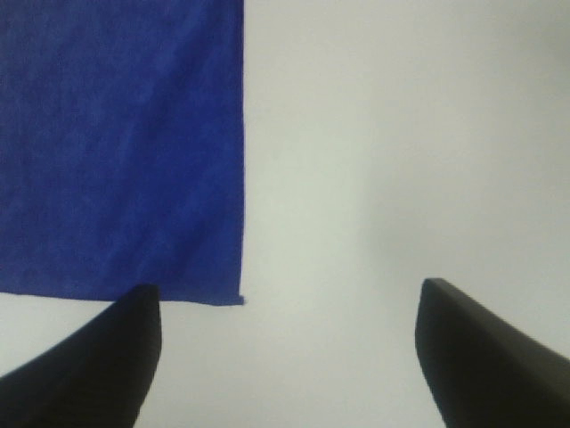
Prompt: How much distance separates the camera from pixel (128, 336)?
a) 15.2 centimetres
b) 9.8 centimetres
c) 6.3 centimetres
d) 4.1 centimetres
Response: b)

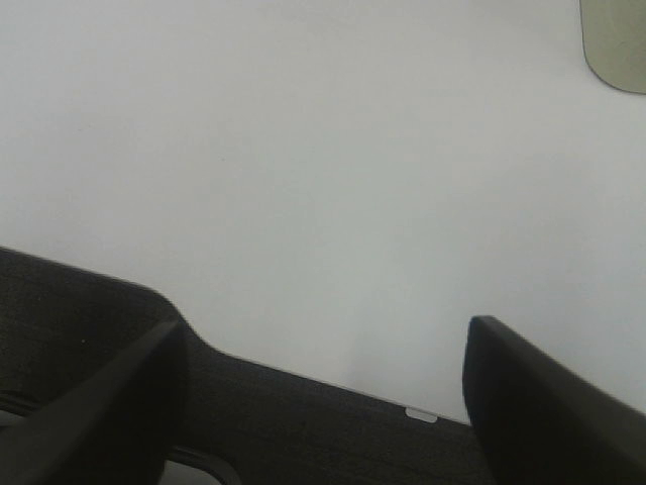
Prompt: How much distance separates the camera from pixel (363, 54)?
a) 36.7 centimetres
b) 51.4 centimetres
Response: a)

